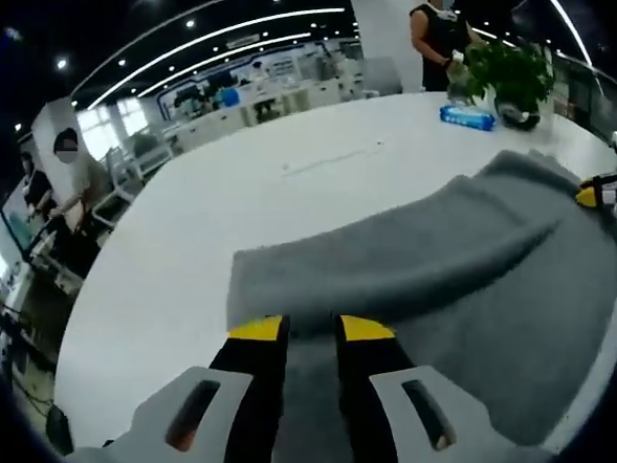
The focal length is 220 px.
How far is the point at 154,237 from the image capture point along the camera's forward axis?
1.112 feet

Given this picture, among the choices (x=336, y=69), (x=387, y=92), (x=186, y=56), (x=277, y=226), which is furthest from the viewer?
(x=186, y=56)

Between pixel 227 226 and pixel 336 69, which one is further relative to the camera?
pixel 336 69

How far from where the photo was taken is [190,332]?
0.18 meters

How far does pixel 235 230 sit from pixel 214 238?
1.30 inches

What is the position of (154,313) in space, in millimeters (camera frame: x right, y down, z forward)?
(-183, 100, 205)

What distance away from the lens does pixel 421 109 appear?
2.031ft

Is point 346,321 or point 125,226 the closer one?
point 346,321

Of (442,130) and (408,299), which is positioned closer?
(408,299)

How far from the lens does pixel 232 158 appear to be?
0.56 meters

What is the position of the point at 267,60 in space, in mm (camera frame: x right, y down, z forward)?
(-1063, -4425, 4435)

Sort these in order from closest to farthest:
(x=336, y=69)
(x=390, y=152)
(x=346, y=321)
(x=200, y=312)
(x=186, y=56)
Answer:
(x=346, y=321)
(x=200, y=312)
(x=390, y=152)
(x=336, y=69)
(x=186, y=56)

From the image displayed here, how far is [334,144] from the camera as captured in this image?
1.528ft

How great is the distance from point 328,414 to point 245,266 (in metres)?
0.17

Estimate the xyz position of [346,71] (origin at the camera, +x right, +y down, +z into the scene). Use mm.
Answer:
(515, -2154, 2412)

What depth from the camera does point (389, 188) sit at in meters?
0.29

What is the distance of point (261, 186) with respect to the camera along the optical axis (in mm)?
377

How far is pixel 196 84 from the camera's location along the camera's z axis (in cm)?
374.1

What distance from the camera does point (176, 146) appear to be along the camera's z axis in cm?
199.8

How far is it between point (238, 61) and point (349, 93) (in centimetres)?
406.6

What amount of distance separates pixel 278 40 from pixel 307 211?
20.827 ft

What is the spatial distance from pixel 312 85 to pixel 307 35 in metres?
4.14
